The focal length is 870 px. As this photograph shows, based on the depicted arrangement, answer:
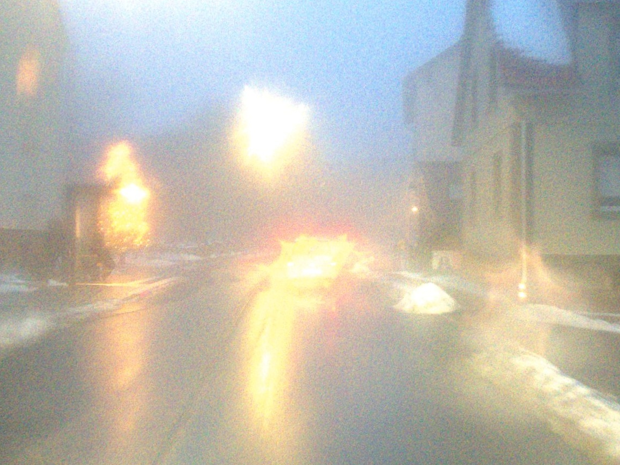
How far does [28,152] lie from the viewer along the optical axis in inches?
1078

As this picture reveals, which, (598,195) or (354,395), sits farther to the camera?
(598,195)

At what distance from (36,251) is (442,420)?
73.7ft

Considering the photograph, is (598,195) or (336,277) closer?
(598,195)

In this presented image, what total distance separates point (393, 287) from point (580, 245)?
6410mm

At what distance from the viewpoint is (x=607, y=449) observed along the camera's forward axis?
6.00m

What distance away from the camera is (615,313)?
18.9 meters

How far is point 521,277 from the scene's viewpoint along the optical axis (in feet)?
56.5

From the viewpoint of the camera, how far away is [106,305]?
18.2 meters

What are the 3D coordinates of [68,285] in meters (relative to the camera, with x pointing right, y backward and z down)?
(-6.08, -22.52, 1.27)

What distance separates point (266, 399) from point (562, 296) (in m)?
12.5

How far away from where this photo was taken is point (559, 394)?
7600 mm

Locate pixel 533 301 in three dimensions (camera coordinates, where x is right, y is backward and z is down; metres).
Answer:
(4.46, -17.10, 1.32)

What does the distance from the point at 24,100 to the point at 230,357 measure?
17630 millimetres

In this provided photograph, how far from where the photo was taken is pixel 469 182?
27.0 m

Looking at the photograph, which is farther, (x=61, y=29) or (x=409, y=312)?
(x=61, y=29)

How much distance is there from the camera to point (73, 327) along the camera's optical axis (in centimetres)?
1464

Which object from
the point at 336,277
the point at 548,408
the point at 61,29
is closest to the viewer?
the point at 548,408

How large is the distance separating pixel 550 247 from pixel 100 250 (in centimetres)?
1262

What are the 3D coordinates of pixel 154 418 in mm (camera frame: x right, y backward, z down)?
(-1272, -7265, 1458)

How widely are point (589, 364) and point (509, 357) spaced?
45.3 inches

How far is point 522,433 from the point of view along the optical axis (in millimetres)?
6619

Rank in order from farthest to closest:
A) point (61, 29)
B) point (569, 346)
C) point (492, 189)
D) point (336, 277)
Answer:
point (61, 29) → point (336, 277) → point (492, 189) → point (569, 346)
